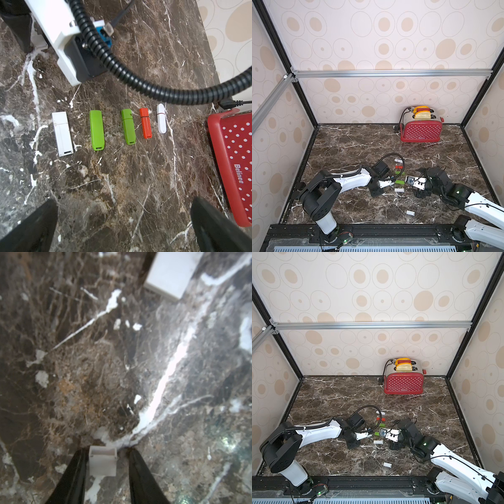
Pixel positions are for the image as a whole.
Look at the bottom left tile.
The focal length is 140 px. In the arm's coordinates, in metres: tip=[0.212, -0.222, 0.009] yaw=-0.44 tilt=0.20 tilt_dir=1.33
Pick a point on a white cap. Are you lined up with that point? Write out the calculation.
White cap: at (103, 461)
Spot straight below the gripper: (106, 458)
Error right in the picture ~ -0.002 m
Error up in the picture ~ -0.003 m
Picture right, in the arm's axes = (cos(yaw), sin(yaw)) = (cos(-0.44), sin(-0.44)) = (0.905, -0.426)
Picture up, in the arm's axes = (-sin(yaw), cos(yaw)) = (0.426, 0.905)
Move = error right * picture right + error up * picture up = -0.002 * (0.905, -0.426) + (-0.003) * (0.426, 0.905) = (-0.003, -0.002) m
New position = tip + move = (0.212, -0.222) + (-0.003, -0.002) = (0.209, -0.224) m
Length of the move = sqrt((-0.003)**2 + (-0.002)**2) = 0.004 m
Lined up (within 0.02 m)? 0.004 < 0.02, so yes
